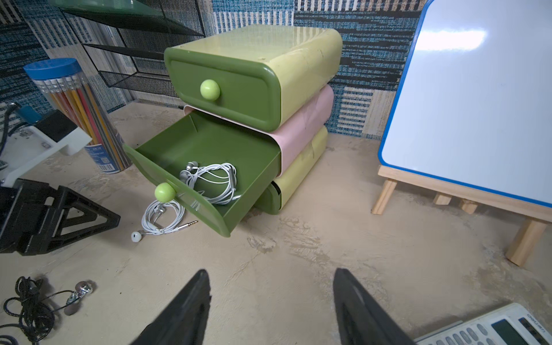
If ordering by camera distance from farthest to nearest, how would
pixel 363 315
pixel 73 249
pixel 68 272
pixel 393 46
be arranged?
pixel 393 46
pixel 73 249
pixel 68 272
pixel 363 315

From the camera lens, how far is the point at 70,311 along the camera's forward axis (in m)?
0.242

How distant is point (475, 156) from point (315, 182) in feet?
0.767

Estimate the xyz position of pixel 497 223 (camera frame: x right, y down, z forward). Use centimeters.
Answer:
(37.3, 8.1, 32.0)

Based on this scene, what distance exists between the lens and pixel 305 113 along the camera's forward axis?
29.0 cm

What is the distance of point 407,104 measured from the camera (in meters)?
0.272

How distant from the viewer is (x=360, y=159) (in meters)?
0.452

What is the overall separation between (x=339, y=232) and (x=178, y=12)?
651 mm

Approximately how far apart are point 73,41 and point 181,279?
77.8 cm

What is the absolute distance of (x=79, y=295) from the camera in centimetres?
25.4

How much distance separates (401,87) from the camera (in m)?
0.271

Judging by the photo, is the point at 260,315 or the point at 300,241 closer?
the point at 260,315

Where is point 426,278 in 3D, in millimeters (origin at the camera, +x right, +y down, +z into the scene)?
(209, 137, 264)

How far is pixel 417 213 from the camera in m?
0.338

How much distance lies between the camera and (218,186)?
28.8cm

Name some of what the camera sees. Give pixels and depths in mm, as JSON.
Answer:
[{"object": "green drawer", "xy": [208, 140], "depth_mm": 368}]

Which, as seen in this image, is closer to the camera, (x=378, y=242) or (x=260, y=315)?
(x=260, y=315)

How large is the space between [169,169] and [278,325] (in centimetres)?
26.7
